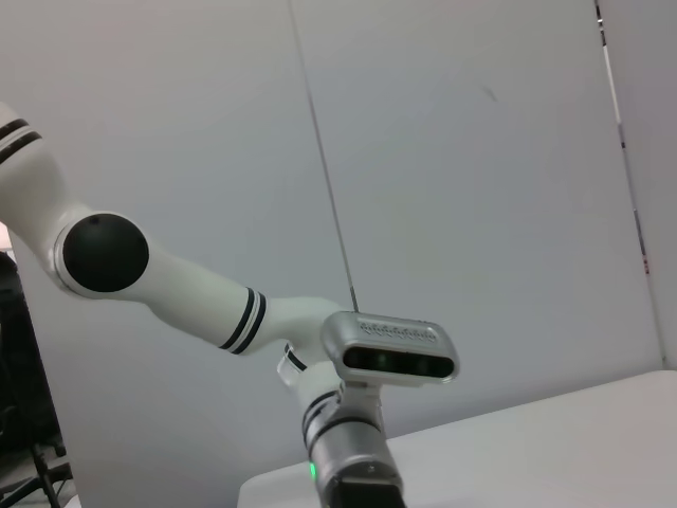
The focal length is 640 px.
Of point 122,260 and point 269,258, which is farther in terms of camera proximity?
point 269,258

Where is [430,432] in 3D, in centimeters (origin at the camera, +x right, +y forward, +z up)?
(11.9, 90.9, -25.0)

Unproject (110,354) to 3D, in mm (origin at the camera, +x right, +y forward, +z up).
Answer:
(-319, 875, -133)

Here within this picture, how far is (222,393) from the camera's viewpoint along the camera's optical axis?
89.5 centimetres

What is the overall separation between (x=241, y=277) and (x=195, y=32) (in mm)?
334

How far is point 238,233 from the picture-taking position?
0.884 m

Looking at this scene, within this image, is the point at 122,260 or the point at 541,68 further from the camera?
the point at 541,68

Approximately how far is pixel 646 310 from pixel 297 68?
613mm

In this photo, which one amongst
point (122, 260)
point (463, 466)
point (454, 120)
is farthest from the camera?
point (454, 120)

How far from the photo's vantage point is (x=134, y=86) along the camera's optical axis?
85.8 cm

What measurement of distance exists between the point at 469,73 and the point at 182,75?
0.393 m

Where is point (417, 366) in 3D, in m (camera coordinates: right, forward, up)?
(0.052, 0.469, -0.081)

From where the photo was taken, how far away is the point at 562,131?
918 millimetres

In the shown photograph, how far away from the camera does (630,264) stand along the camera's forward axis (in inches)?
37.04

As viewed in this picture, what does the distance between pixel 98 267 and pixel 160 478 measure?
51.5cm

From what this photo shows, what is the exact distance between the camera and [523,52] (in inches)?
35.58

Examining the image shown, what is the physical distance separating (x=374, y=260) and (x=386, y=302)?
6.2cm

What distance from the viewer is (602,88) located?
0.918 meters

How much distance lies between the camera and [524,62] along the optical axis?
0.905 meters

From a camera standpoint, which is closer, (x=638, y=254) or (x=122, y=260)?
(x=122, y=260)

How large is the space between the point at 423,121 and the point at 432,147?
0.126 feet

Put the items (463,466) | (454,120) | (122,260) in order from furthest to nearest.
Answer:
(454,120)
(463,466)
(122,260)

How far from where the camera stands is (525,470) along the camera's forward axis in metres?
0.737
